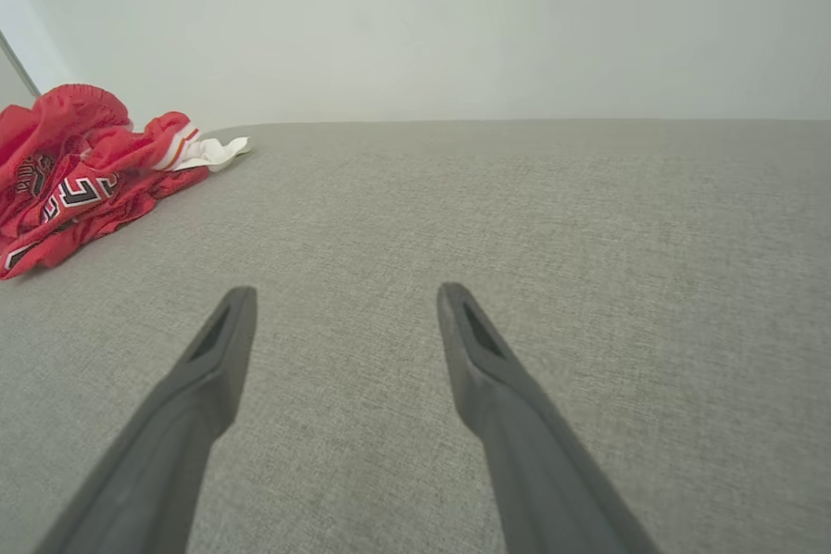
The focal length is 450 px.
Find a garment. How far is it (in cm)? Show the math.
Location: (67, 173)
Edges: (48, 92), (124, 225)
Size in pixels = sqrt((124 - 48)^2 + (225 - 92)^2) = 153 px
Actual size: about 12.7 cm
Distance = focal length * actual size / size in pixels = 450 * 12.7 / 153 = 37.4 cm
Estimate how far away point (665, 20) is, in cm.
41.4
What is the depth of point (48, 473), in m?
0.223
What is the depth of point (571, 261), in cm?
21.7
